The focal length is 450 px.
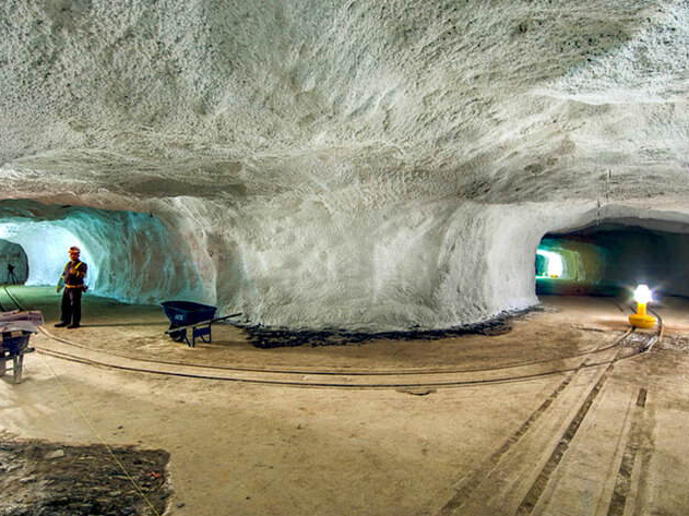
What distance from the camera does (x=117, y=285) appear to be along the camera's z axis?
13.6 m

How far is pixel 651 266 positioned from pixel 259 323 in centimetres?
1679

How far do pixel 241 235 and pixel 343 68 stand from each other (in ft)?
20.2

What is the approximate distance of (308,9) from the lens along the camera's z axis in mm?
2838

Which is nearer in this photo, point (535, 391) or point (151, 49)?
point (151, 49)

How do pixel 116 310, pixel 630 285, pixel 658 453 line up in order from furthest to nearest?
pixel 630 285 → pixel 116 310 → pixel 658 453

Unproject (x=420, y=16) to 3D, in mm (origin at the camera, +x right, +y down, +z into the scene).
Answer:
(480, -1520, 2850)

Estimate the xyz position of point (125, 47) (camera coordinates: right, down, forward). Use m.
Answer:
(-1.41, -1.35, 2.85)

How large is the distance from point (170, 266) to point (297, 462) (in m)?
10.0

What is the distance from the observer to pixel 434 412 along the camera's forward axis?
13.3 feet

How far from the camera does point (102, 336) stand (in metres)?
7.46

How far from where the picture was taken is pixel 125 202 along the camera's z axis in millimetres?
9822

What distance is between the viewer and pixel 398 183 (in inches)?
288

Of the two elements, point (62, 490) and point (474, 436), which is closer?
point (62, 490)

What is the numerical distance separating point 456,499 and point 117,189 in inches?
289

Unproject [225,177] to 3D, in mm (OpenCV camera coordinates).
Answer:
(-1848, -1249, 6889)

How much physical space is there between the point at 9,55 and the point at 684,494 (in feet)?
15.9

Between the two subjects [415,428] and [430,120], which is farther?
[430,120]

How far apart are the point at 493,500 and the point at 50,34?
12.4ft

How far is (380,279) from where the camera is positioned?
27.8ft

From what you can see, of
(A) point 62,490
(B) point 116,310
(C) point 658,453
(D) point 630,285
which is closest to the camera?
(A) point 62,490

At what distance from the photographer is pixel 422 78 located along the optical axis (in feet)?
12.2

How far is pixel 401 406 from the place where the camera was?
4203mm
